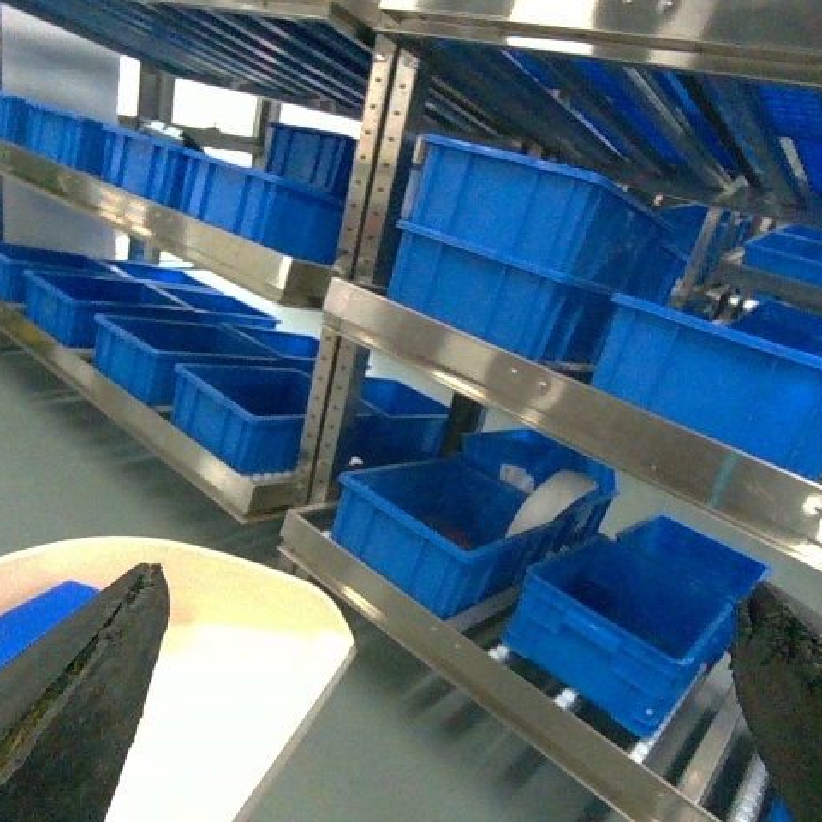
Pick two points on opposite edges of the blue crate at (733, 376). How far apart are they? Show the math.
Actual size ≈ 15.4 cm
Opposite edges: (713, 438), (747, 334)
Size in the image = √((747 − 713)² + (438 − 334)²) = 109 px
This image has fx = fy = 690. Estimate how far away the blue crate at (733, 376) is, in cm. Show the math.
Distance from the camera = focal length × actual size ÷ size in the image = 690 × 15.4 ÷ 109 = 97.5 cm
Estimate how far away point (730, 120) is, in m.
1.255
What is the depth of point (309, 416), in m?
1.641
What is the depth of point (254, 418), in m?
1.662
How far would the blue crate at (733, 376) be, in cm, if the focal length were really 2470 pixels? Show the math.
Distance from the camera = focal length × actual size ÷ size in the image = 2470 × 15.4 ÷ 109 = 349.0 cm
